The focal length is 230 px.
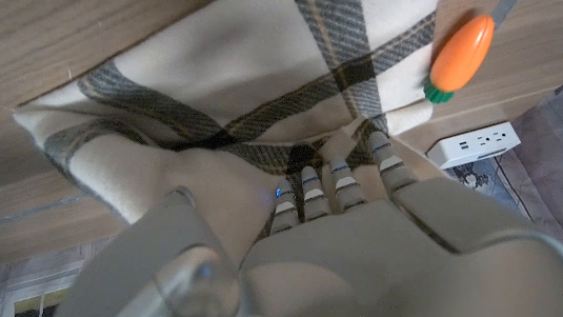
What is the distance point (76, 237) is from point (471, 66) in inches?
31.78

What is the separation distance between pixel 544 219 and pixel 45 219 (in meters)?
0.942

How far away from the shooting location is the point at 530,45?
25.5 cm

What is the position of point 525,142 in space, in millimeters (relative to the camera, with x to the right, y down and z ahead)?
(514, -30, 476)

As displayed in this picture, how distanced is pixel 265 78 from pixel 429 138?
0.405m

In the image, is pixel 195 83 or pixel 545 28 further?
pixel 545 28

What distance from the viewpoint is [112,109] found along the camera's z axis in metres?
0.202

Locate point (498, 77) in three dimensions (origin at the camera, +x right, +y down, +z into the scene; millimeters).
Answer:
(288, -99, 303)

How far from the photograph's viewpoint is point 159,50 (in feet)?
0.551

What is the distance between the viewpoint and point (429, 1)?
0.178m

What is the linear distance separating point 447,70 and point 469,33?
31 mm

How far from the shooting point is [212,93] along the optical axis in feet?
0.676

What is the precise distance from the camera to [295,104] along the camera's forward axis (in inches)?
9.14

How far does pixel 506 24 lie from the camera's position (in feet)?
0.721

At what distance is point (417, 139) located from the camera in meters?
0.453

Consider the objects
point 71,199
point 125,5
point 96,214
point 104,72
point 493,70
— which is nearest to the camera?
point 125,5

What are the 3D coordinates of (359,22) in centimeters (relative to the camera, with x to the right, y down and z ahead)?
(5.9, -9.5, 17.8)

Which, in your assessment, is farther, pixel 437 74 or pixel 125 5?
pixel 437 74

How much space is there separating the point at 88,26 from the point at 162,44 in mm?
40

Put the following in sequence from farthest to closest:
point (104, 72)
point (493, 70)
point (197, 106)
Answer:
point (493, 70)
point (197, 106)
point (104, 72)

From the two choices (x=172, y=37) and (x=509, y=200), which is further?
(x=509, y=200)

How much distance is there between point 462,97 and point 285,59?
0.962ft

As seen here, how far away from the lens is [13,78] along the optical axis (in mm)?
172
